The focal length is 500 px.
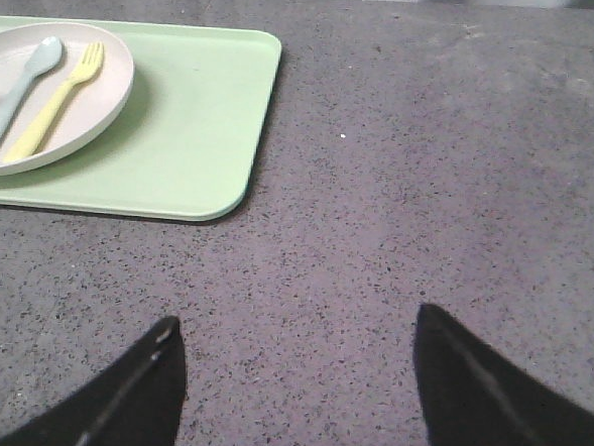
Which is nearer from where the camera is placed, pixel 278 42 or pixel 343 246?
pixel 343 246

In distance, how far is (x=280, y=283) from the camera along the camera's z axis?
33.0cm

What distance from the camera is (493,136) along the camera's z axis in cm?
42.9

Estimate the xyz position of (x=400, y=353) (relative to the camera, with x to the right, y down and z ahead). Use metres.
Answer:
(0.061, 0.077, 0.297)

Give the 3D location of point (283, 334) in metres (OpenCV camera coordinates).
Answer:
(-0.008, 0.068, 0.306)

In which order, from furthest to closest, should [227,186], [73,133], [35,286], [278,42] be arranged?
[278,42]
[73,133]
[227,186]
[35,286]

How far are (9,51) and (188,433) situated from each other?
42.2 centimetres

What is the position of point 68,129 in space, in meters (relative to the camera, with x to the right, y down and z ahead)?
(-0.200, -0.081, 0.433)

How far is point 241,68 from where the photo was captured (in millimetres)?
499

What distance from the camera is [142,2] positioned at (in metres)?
0.601

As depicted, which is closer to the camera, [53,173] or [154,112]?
[53,173]

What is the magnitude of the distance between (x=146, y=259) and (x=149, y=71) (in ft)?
0.781

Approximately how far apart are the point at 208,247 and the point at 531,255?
0.734 ft

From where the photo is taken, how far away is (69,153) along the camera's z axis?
1.299ft

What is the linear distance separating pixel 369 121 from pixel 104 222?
0.239 metres

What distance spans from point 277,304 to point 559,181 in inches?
9.62

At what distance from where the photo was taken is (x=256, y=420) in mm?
272

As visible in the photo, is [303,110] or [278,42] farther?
[278,42]

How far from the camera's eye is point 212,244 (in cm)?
35.2

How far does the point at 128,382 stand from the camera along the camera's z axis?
0.084 metres

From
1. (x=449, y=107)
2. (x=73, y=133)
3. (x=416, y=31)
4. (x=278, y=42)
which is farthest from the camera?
(x=416, y=31)

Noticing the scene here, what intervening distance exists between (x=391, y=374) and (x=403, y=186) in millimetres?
157

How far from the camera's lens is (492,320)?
31.2 centimetres
